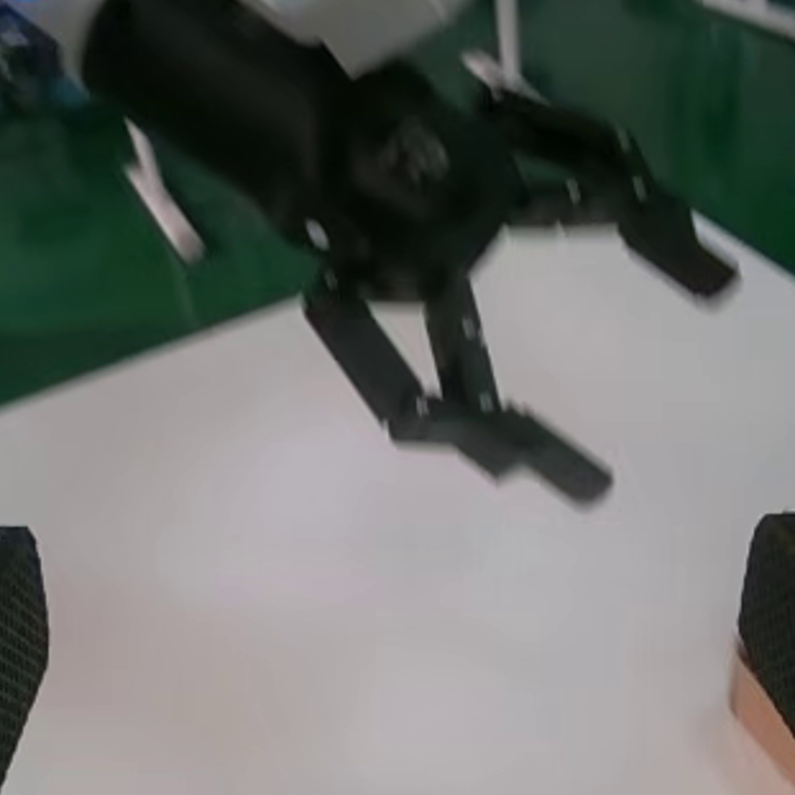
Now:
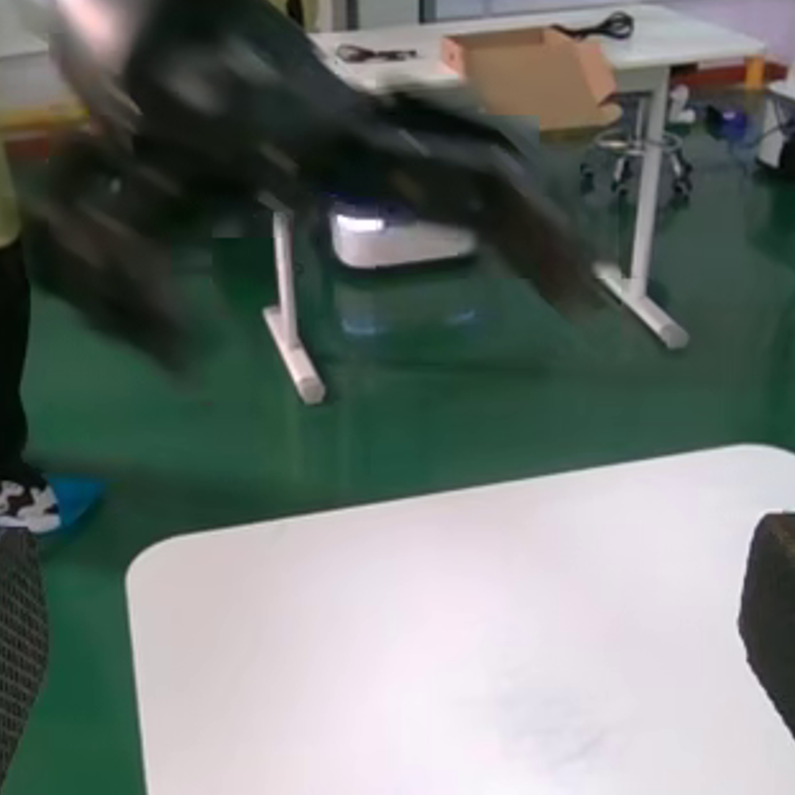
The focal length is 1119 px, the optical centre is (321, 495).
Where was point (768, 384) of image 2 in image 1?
[667, 152]
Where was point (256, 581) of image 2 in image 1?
[81, 455]
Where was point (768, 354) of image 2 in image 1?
[656, 120]
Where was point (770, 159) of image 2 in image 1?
out of view
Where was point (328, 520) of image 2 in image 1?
[155, 372]
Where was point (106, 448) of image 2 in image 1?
out of view
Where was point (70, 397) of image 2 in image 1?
out of view
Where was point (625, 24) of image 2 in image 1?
out of view
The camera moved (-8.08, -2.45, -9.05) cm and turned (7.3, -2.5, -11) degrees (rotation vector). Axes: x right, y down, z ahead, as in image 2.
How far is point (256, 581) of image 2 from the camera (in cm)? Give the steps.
Match in image 1: (81, 455)
Lens distortion: small
With the camera's turn undone = (81, 455) rotated by (-7.3, 2.5, 11) degrees = (129, 557)
Shift in x = 129 − 256 = -127 px
Pixels from centre = 129 − 321 = -192 px
Depth = (focal length × move right − pixels from centre × move ahead) ÷ shift = (1119 × (-8.08) − (-192) × (-9.05)) ÷ (-127) = (-9041.52 − 1737.6) ÷ (-127) = -10779.12 ÷ (-127) = 84.9 cm
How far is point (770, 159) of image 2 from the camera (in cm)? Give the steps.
Match in image 1: out of view, so can't triangulate
Depth by eye ≈ 389.4 cm
